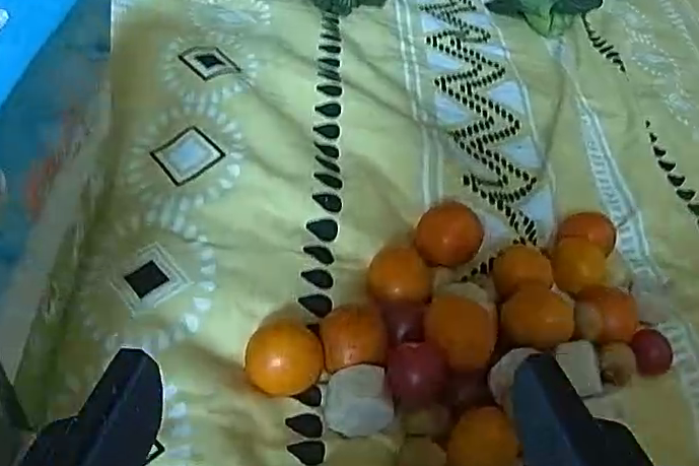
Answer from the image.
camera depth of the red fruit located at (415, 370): 27.7cm
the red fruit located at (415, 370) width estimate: 2.8cm
